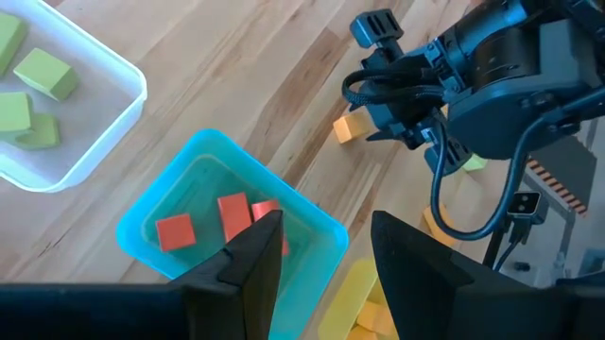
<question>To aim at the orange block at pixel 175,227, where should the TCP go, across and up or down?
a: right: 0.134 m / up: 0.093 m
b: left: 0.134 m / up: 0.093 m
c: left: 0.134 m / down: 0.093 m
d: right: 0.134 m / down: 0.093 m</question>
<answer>c: left: 0.134 m / down: 0.093 m</answer>
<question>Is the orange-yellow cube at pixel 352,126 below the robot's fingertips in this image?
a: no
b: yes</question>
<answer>a: no</answer>
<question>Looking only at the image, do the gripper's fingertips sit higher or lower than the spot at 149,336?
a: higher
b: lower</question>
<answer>a: higher</answer>
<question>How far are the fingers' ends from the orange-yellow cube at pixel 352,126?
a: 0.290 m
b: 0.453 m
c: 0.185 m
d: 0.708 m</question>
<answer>a: 0.290 m</answer>
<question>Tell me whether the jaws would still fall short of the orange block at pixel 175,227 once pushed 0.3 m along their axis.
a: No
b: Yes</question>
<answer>a: No</answer>
